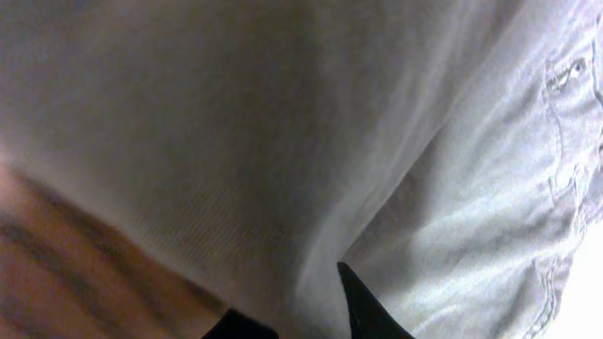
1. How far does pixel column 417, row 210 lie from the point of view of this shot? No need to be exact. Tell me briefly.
13 cm.
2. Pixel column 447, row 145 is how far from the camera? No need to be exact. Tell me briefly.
About 13 cm.
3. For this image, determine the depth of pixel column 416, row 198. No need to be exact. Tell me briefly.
12 cm, roughly.
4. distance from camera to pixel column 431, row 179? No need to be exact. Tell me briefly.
13 cm from the camera.
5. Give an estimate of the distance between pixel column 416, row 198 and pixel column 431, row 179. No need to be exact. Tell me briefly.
Approximately 1 cm.
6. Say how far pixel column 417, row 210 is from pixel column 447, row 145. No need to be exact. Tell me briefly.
3 cm
